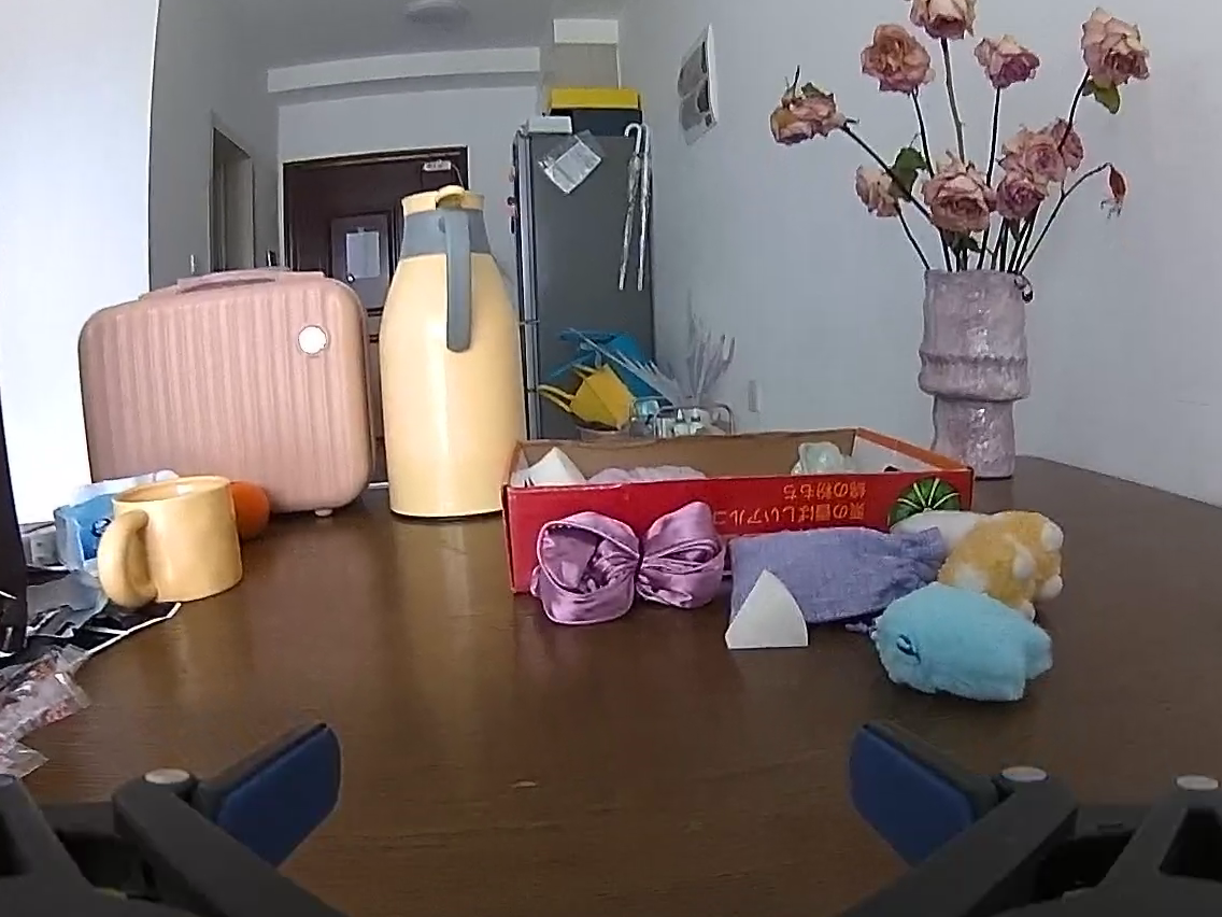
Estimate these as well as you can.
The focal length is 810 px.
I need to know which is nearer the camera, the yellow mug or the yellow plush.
the yellow plush
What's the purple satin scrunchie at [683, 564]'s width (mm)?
48 millimeters
